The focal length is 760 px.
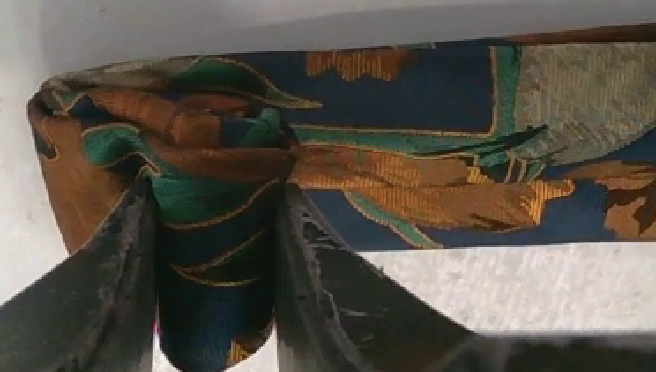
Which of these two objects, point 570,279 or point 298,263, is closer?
point 298,263

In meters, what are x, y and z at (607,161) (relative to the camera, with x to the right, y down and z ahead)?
(0.061, -0.006, 0.176)

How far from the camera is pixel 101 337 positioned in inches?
2.95

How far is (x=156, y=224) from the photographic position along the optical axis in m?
0.125

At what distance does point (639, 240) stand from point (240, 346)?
0.352 ft

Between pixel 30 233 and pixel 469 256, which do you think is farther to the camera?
pixel 469 256

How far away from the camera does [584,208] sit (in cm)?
18.6

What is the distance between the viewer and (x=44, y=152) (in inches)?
5.71

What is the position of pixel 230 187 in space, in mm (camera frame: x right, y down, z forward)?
(-17, 0, 126)

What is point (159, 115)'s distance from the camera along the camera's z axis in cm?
13.0

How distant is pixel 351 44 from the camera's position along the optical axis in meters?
0.166

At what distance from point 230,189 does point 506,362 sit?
91 millimetres

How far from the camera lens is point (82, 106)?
5.45 inches

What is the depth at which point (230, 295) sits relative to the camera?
13.2 cm

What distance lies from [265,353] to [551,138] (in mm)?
93

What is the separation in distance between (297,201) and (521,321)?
0.105 metres

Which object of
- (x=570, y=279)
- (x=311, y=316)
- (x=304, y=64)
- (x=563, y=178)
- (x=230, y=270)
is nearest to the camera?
(x=311, y=316)

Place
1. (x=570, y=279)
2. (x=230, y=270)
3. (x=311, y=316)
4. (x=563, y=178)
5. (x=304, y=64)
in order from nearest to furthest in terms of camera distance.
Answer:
(x=311, y=316) < (x=230, y=270) < (x=304, y=64) < (x=563, y=178) < (x=570, y=279)

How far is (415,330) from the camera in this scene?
8.1 centimetres

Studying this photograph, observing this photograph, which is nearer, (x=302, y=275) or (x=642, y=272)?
(x=302, y=275)

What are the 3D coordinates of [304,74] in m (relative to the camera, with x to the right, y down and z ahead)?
(-0.005, -0.024, 0.159)

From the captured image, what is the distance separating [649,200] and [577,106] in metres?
0.036

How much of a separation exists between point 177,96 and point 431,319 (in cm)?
7.4
